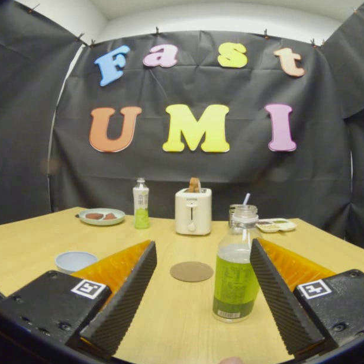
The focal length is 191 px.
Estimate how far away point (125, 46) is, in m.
1.027
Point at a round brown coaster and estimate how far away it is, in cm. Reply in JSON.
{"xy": [191, 271], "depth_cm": 35.7}
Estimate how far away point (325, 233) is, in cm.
57.4
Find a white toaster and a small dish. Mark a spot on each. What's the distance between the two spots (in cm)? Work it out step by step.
White toaster: at (193, 211), depth ≈ 62.0 cm
Small dish: at (275, 225), depth ≈ 67.9 cm
Offset across the image ≈ 33.1 cm
Depth offset = 67.9 - 62.0 = 5.9 cm
Total distance = √(offset across the image² + depth offset²) = √(33.1² + 5.9²) = 33.6 cm
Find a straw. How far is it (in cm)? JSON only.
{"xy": [247, 199], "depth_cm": 74.5}
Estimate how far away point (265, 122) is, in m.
0.946
